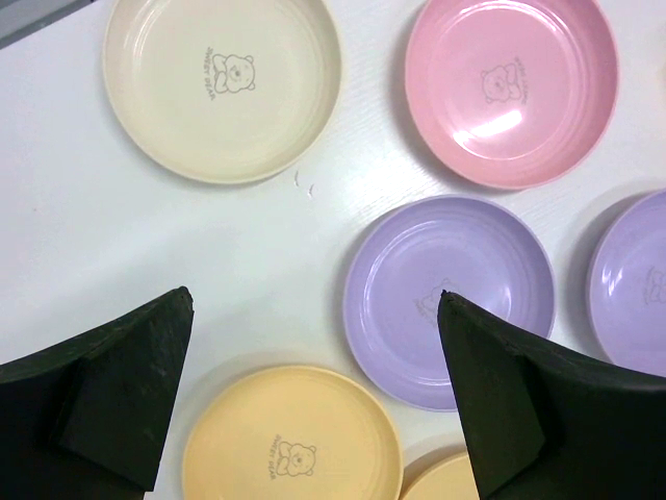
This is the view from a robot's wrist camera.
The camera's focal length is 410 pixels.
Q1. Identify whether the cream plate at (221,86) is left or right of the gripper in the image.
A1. Left

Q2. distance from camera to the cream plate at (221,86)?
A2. Approx. 14.1 inches

